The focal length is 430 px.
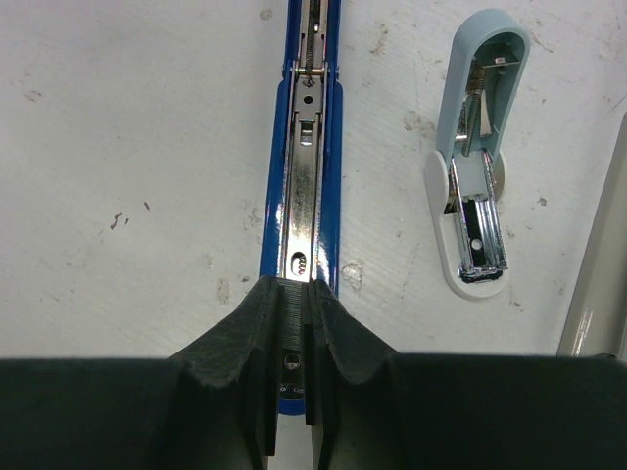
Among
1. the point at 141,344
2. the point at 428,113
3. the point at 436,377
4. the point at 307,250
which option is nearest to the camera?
the point at 436,377

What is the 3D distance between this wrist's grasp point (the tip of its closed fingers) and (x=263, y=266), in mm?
26

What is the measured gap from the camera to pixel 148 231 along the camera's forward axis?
0.20 metres

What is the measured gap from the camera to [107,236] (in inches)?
7.80

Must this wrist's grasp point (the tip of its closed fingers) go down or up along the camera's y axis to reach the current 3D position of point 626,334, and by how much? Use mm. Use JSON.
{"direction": "down", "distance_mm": 21}

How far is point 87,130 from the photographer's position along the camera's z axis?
0.21 m

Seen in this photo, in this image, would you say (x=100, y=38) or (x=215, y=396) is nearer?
(x=215, y=396)

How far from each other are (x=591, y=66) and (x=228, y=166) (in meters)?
0.19

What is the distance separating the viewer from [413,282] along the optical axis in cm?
19.4

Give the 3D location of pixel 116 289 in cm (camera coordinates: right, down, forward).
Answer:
(-9.1, 2.5, 19.3)

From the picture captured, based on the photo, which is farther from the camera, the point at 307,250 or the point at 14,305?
the point at 14,305

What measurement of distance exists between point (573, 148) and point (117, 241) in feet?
0.73

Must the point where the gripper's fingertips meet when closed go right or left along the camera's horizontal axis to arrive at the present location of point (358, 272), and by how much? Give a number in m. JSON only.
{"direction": "right", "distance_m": 0.028}

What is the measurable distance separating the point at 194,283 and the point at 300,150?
77 millimetres

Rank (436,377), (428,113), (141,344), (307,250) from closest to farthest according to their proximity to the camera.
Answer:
(436,377) → (307,250) → (141,344) → (428,113)

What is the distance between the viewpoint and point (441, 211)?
189 millimetres

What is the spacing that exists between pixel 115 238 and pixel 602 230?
22.3 cm

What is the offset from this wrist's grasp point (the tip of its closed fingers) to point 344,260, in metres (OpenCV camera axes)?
(0.022, -0.006, 0.046)

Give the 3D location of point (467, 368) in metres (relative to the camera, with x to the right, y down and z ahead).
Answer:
(0.012, 0.010, 0.034)

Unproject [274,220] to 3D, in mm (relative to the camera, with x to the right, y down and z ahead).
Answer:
(-16, -6, 172)

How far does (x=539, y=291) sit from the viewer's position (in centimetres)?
19.3

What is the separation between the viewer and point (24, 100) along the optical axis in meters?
0.21

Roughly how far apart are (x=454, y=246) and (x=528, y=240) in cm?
3.8

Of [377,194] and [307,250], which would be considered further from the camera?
[377,194]

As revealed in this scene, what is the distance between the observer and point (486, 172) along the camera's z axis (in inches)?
7.12

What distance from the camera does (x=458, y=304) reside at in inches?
7.55

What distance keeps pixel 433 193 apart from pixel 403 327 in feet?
0.20
